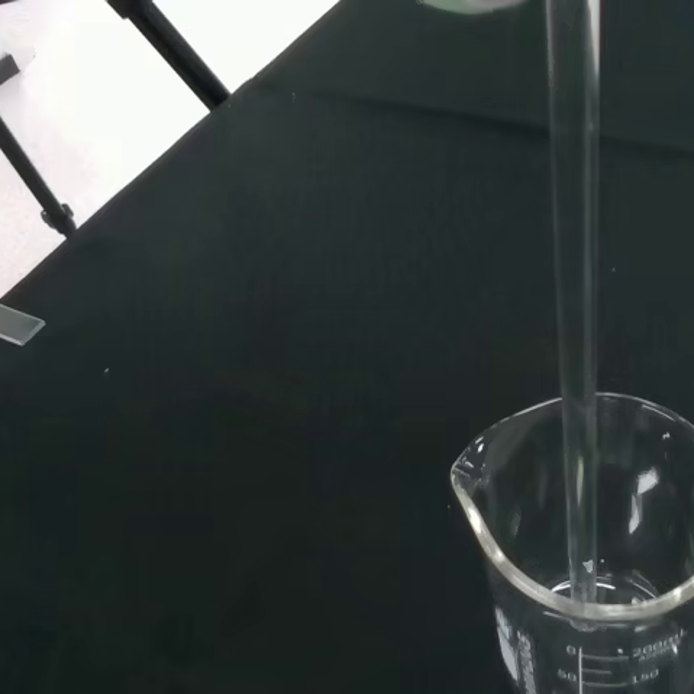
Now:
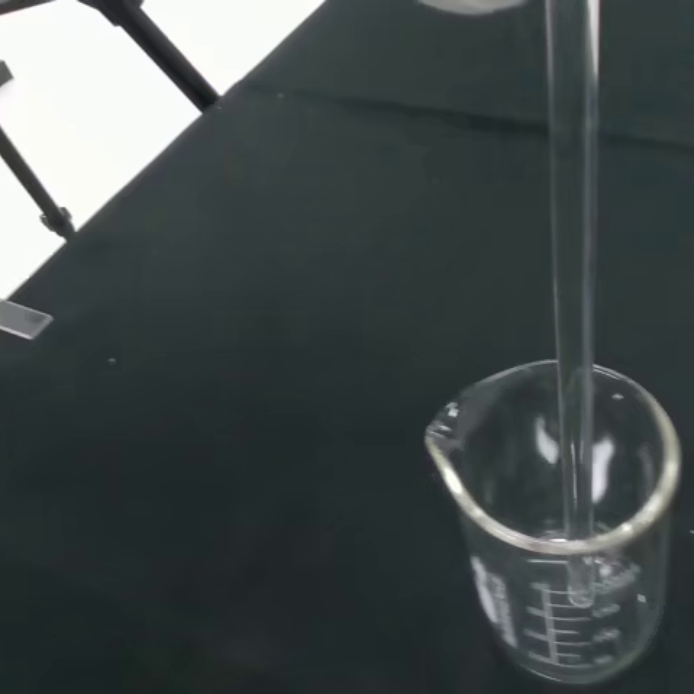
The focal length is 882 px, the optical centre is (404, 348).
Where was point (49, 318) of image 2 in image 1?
[42, 323]
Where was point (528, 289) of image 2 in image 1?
[551, 306]
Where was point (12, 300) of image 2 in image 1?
[3, 303]
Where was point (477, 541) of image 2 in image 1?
[501, 591]
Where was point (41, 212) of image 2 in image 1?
[42, 208]
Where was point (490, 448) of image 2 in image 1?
[517, 487]
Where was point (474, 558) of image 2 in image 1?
[497, 610]
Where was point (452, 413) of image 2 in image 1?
[479, 449]
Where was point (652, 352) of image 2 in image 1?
[686, 379]
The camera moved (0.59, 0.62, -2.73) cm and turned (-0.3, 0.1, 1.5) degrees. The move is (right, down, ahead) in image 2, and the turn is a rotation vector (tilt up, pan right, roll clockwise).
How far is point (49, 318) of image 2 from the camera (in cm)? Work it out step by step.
Same point in image 1: (42, 323)
Lens distortion: small
Corrected for the turn = (42, 323) rotated by (0.3, -0.1, -1.5) degrees = (40, 328)
Disparity in y = 328 - 318 = 10 px
Pixels from centre = 328 - 348 = -20 px
Depth = (focal length * move down - pixels from centre * move ahead) / disparity = (882 * 0.62 - (-20) * (-2.73)) / 10 = (546.84 - 54.6) / 10 = 492.24 / 10 = 49.2 cm
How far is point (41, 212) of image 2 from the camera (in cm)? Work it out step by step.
Same point in image 1: (42, 208)
Lens distortion: small
Corrected for the turn = (42, 208) rotated by (0.3, -0.1, -1.5) degrees = (36, 213)
Disparity in x = 36 - 41 = -5 px, too small to triangulate
Depth ~ 107.5 cm
